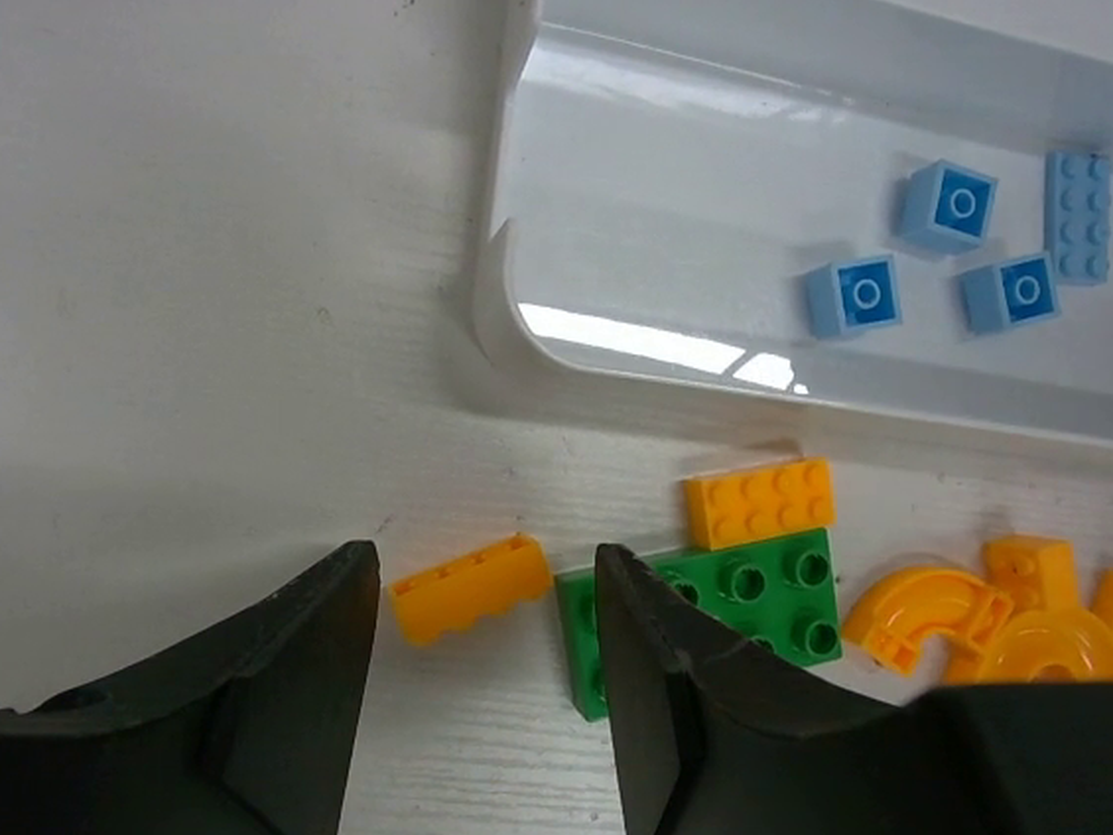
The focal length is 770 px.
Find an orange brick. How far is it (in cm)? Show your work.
Pixel: (786, 499)
Endpoints: (689, 516), (831, 492)
Size in pixels = sqrt((831 - 689)^2 + (516 - 492)^2) = 144 px
Real size: about 3.3 cm
Depth = focal length * real size / size in pixels = 770 * 3.3 / 144 = 17.6 cm
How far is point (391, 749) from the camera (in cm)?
16.6
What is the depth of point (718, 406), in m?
0.177
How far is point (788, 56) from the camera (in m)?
0.167
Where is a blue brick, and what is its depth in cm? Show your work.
Pixel: (1076, 219)
Endpoints: (1077, 154), (1077, 284)
Size in pixels = 284 - 154 = 130 px
Real size: about 3.2 cm
Depth = focal length * real size / size in pixels = 770 * 3.2 / 130 = 19.0 cm
